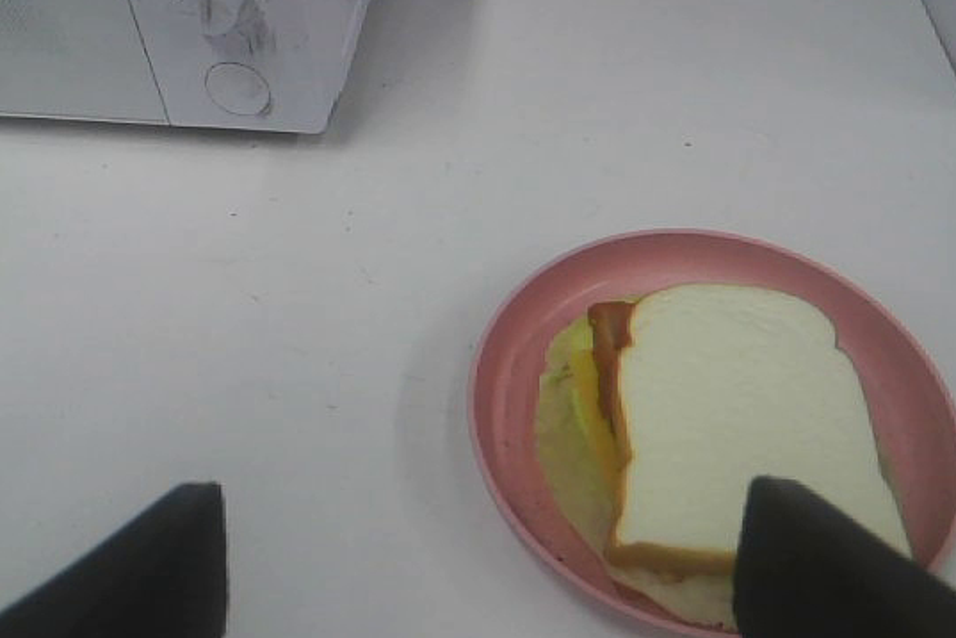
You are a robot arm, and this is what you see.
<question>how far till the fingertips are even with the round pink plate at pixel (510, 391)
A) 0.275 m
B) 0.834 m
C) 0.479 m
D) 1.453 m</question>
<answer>A) 0.275 m</answer>
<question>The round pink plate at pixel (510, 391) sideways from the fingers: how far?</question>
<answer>right: 0.019 m</answer>
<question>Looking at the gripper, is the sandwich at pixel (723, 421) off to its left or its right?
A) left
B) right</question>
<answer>B) right</answer>
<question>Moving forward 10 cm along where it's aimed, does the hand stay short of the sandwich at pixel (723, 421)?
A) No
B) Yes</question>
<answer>B) Yes</answer>
